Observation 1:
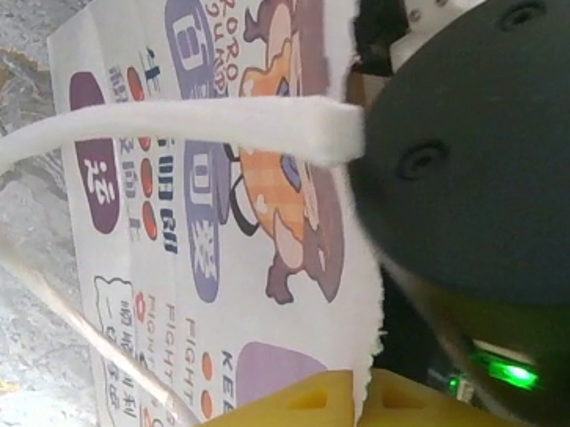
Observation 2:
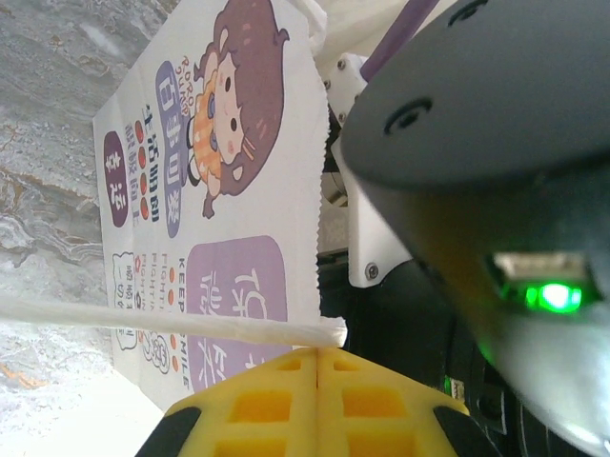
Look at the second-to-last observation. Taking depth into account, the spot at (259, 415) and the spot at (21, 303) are 0.25 m apart.
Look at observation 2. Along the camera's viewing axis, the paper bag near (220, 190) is 0.15 m out.
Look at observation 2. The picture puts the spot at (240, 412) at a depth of 0.07 m.
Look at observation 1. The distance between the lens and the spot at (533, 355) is 0.05 m.
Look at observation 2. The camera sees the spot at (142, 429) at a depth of 0.31 m.
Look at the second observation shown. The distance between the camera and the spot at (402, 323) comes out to 0.12 m.
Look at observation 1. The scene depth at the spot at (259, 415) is 0.08 m.
